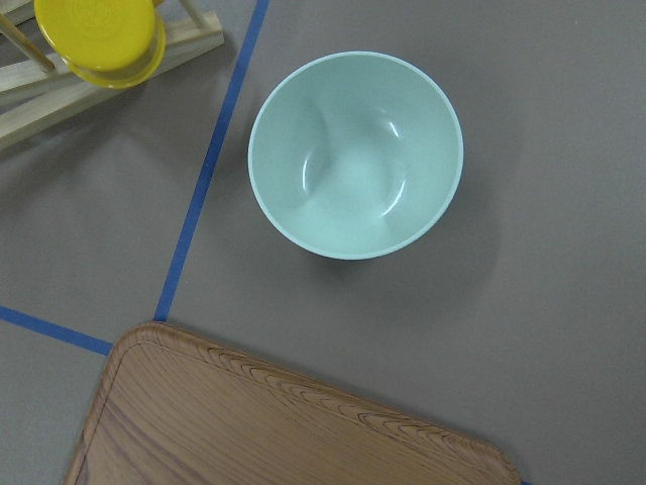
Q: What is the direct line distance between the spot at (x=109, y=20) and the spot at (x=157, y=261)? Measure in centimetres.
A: The distance is about 16.6 cm.
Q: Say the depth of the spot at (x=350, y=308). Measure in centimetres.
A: 33.7 cm from the camera.
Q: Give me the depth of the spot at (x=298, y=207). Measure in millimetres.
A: It's about 329 mm away.
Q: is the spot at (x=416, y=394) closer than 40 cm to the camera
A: yes
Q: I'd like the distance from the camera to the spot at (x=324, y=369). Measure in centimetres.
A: About 33.3 cm from the camera.
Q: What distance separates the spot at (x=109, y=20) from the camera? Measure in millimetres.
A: Somewhere near 285 mm.
